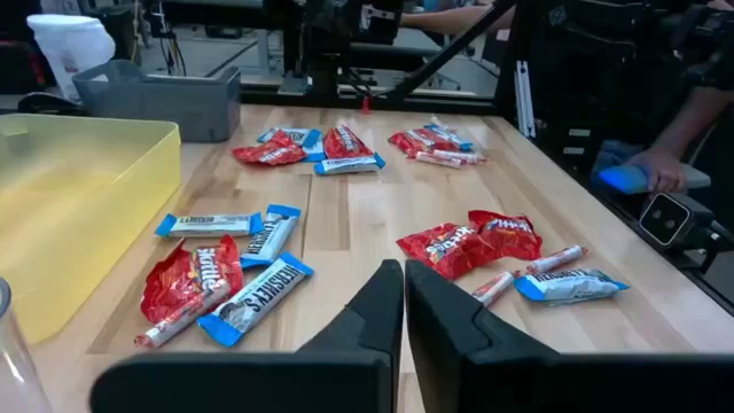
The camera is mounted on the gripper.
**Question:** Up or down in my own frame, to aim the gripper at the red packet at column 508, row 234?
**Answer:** Move the gripper down.

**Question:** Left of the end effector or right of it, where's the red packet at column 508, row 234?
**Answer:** The answer is right.

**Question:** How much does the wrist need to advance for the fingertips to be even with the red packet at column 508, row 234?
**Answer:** Still 240 millimeters.

